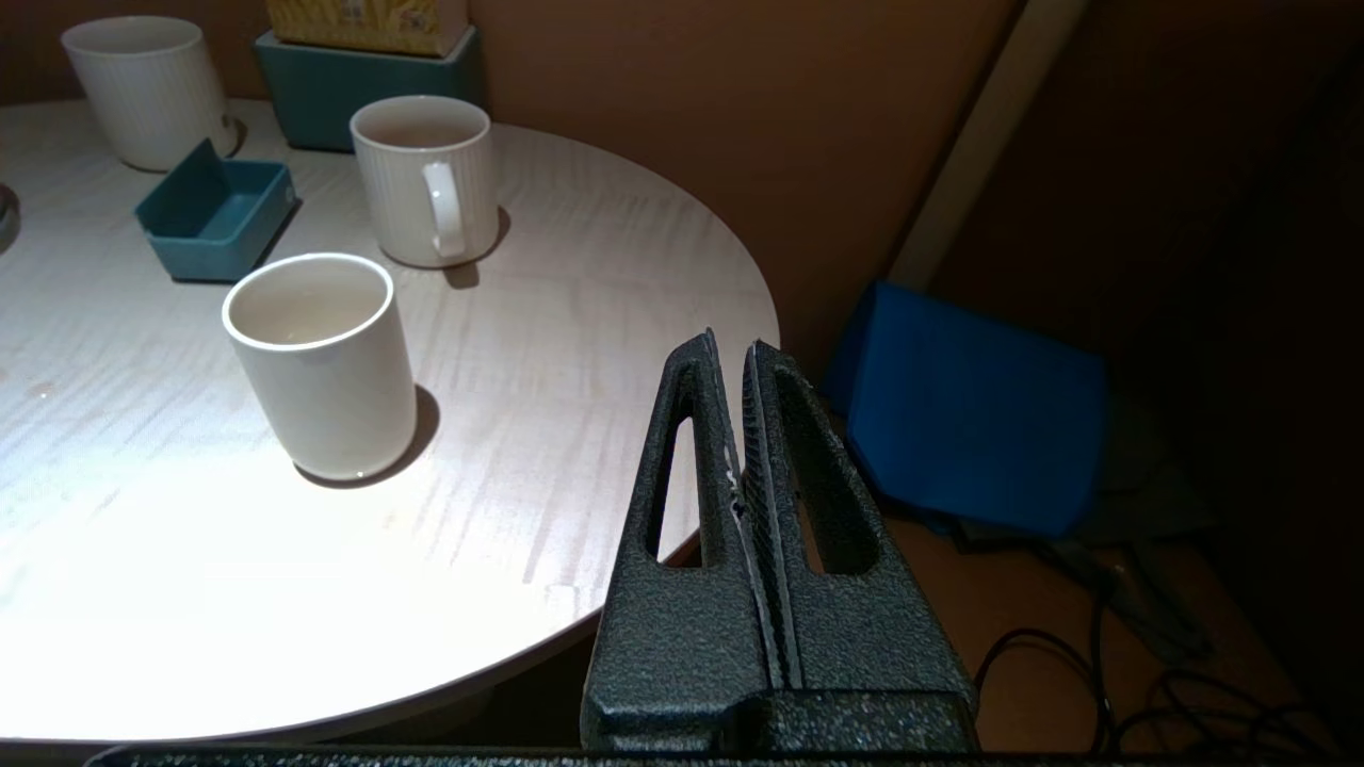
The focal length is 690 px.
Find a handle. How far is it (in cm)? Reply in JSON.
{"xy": [448, 241], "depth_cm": 47.4}
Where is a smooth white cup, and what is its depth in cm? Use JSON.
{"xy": [310, 310], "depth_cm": 35.0}
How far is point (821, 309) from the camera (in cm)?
92.9
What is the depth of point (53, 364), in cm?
41.5
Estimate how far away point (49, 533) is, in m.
0.33
